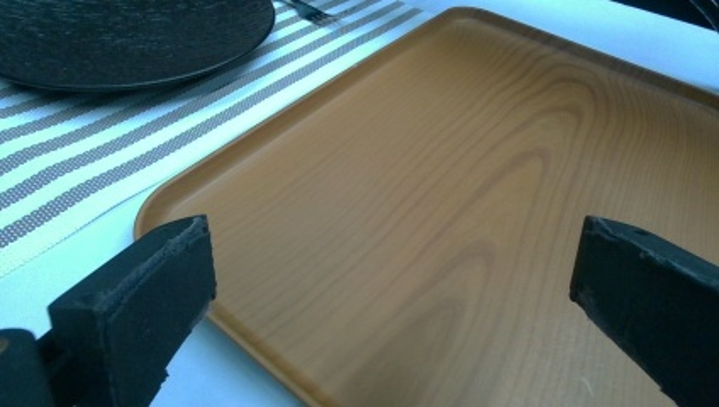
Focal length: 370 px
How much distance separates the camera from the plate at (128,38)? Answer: About 27.4 cm.
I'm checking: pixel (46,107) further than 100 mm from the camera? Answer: Yes.
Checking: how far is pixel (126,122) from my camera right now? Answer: About 22.5 cm.
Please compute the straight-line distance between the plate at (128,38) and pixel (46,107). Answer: About 8.4 cm.
